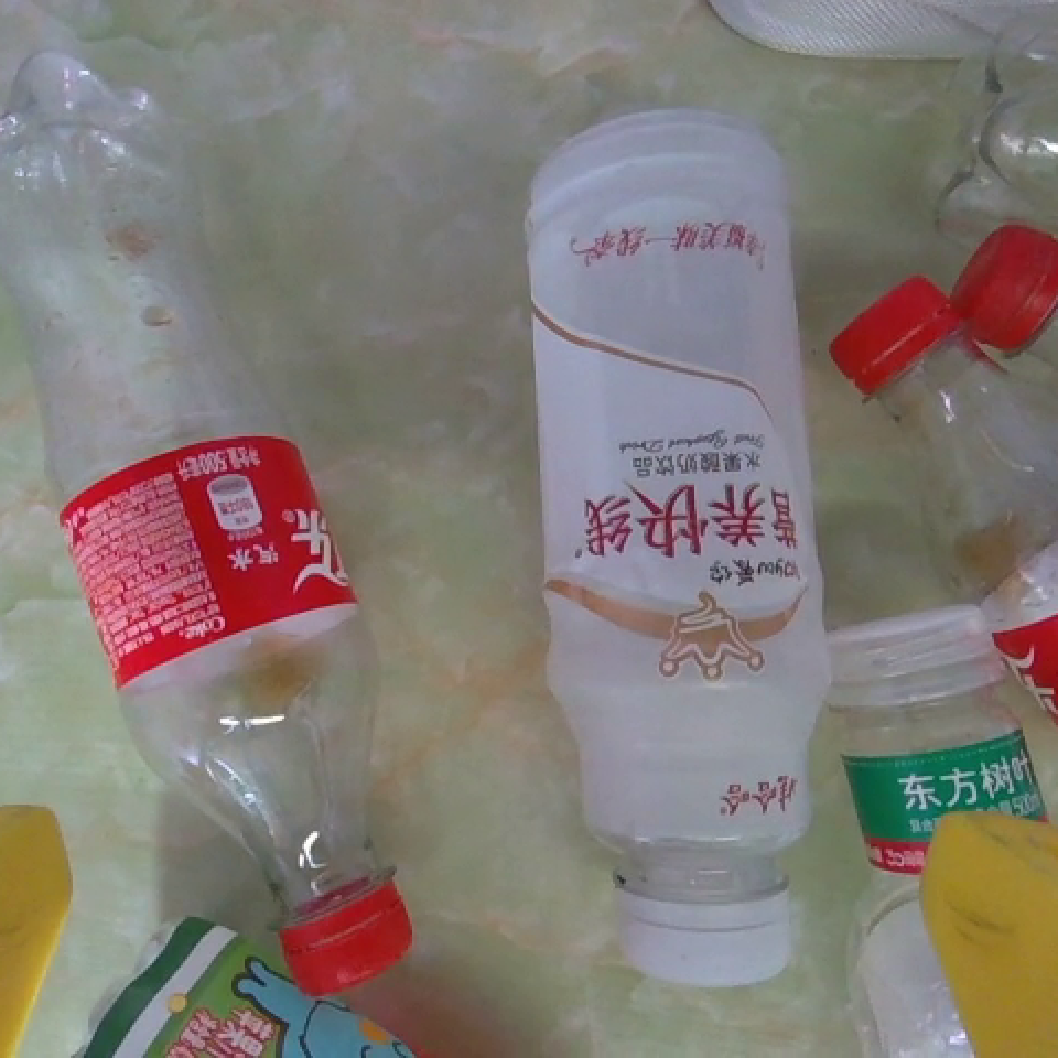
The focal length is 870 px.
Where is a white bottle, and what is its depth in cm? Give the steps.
Pixel: (686, 666)
Edges: (659, 111), (704, 985)
Span in pixels = sqrt((704 - 659)^2 + (985 - 111)^2) = 875 px
Physical span ≈ 19.7 cm
Depth = focal length * physical span / span in pixels = 870 * 19.7 / 875 = 19.6 cm
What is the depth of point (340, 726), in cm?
20.8
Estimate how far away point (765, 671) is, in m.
0.182
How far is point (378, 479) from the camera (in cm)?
25.8
